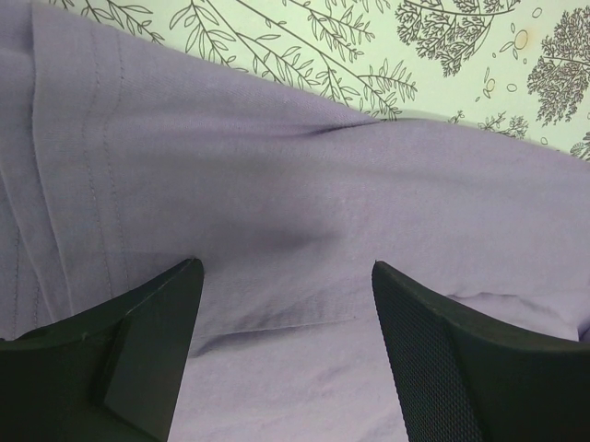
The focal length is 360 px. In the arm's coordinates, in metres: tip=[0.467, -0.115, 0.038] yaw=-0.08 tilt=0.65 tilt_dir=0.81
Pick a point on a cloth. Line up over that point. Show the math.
Cloth: at (150, 157)
Going straight down, the gripper lands at: (265, 248)
Offset right in the image ≈ -0.045 m
Offset up in the image ≈ 0.046 m
Image right, in the arm's axes = (cos(yaw), sin(yaw)) = (cos(-0.08), sin(-0.08)) = (0.997, -0.080)
Image up, in the arm's axes = (-sin(yaw), cos(yaw)) = (0.080, 0.997)
Move = offset right · image right + offset up · image up = -0.045 · (0.997, -0.080) + 0.046 · (0.080, 0.997) = (-0.041, 0.049) m
New position = tip + move = (0.467, -0.115) + (-0.041, 0.049) = (0.426, -0.066) m
Distance to move = √((-0.041)² + 0.049²) = 0.064 m
Lined up already (within 0.02 m)? 0.064 ≥ 0.02, so no
